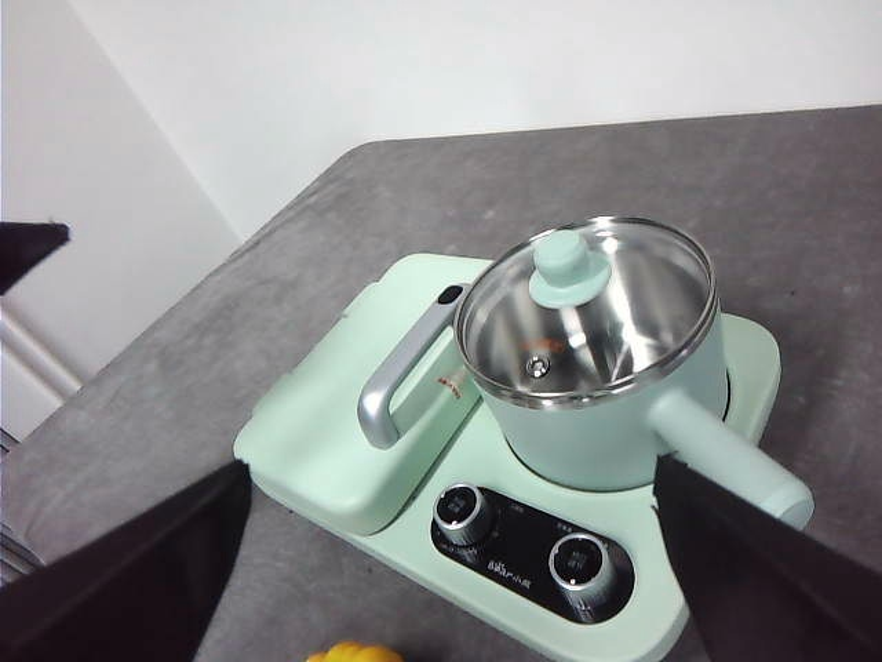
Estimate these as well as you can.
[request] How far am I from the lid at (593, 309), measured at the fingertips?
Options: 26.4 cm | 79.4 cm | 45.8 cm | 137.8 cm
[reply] 26.4 cm
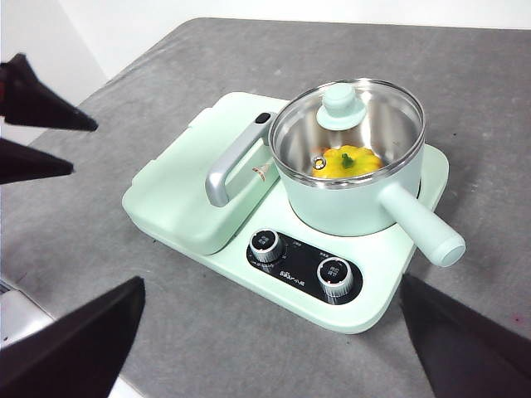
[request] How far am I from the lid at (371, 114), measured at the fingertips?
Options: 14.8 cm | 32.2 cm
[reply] 32.2 cm
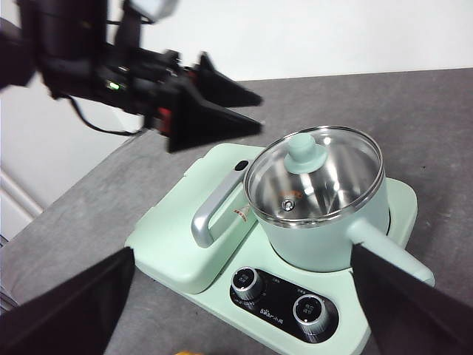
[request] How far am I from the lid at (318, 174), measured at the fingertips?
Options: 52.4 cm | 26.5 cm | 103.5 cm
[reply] 26.5 cm
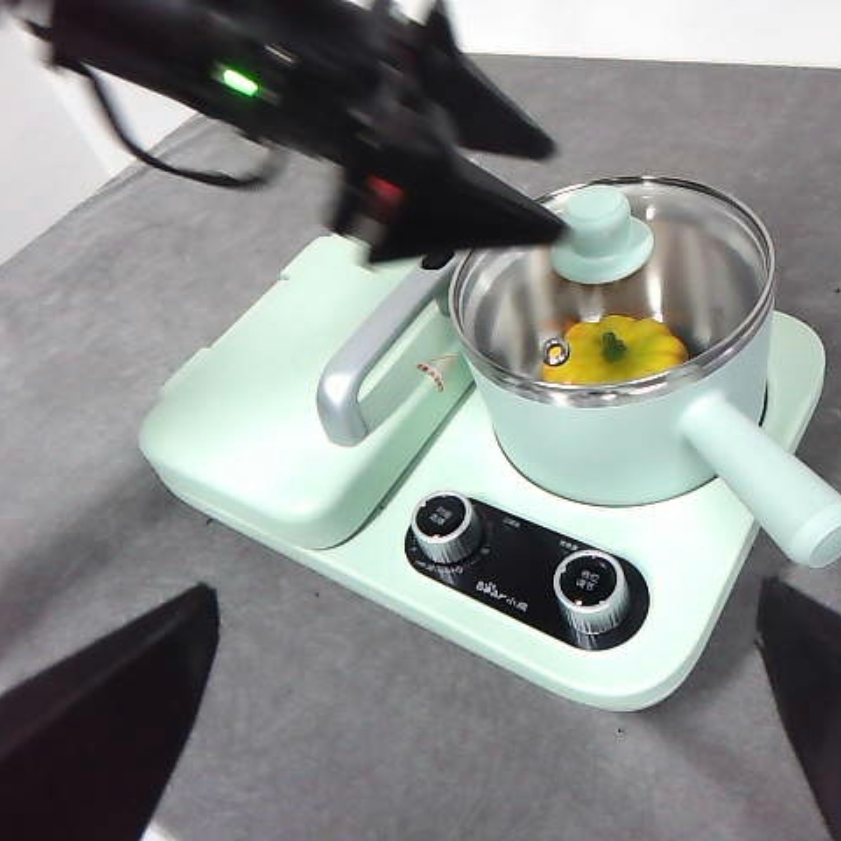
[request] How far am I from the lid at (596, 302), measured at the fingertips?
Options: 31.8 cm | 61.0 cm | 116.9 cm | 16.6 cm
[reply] 31.8 cm
